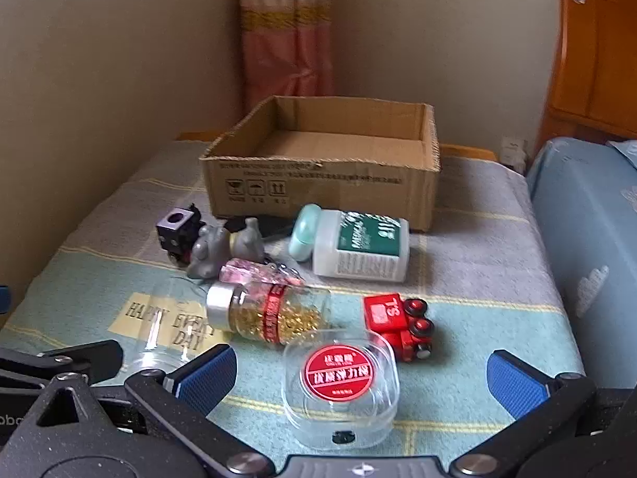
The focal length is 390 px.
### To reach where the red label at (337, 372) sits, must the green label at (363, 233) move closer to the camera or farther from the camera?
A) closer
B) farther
A

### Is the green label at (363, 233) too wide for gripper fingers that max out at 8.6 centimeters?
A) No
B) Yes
A

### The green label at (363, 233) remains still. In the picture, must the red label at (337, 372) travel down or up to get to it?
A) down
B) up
B

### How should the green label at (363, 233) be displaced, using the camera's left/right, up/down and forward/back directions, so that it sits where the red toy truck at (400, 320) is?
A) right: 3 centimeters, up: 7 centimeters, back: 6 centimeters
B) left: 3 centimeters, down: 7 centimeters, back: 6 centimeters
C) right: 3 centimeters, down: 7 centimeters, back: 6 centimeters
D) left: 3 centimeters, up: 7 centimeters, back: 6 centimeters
C

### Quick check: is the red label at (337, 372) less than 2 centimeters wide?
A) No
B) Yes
A

